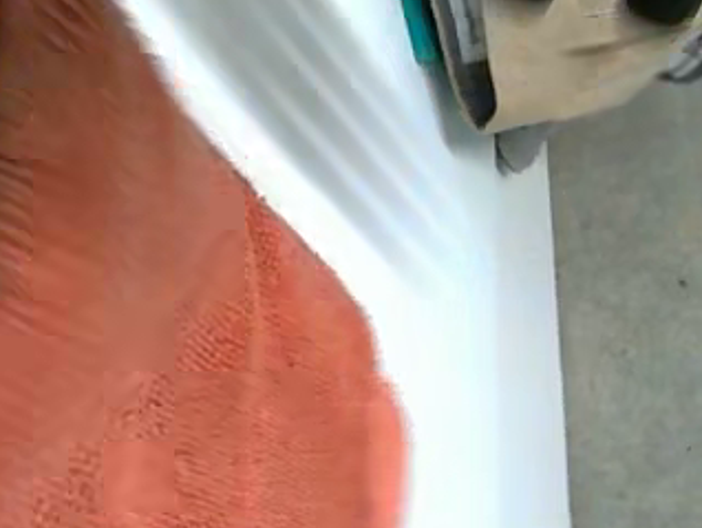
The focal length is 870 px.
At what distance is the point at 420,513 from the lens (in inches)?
15.66

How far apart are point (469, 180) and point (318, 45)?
19.7 cm

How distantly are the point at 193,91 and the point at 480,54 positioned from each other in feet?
0.817

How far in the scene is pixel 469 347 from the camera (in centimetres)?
49.7

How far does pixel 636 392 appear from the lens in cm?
68.4

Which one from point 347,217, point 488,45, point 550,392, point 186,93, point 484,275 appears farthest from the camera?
point 550,392

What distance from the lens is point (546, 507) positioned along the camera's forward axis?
0.602m

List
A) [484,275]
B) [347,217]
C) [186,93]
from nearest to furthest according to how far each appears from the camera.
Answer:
[186,93], [347,217], [484,275]

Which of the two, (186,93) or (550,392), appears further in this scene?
(550,392)

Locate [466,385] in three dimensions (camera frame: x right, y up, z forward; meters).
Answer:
(0.062, -0.065, 0.483)

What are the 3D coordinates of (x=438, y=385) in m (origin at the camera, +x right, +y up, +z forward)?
(0.043, -0.060, 0.444)

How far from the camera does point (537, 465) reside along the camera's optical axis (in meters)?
0.599

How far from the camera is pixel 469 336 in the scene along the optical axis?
500mm

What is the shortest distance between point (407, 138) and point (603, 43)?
0.131m

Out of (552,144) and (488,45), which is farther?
(552,144)

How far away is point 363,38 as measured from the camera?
16.75 inches

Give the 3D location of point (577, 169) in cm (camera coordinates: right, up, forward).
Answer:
(20.4, 8.7, 79.2)

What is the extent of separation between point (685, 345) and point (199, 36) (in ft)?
1.690

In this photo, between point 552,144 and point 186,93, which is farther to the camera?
point 552,144

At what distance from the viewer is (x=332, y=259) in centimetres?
35.8

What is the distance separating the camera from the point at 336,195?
37.1 cm

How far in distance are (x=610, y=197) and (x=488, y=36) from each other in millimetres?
345

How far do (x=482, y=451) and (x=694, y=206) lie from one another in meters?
0.350
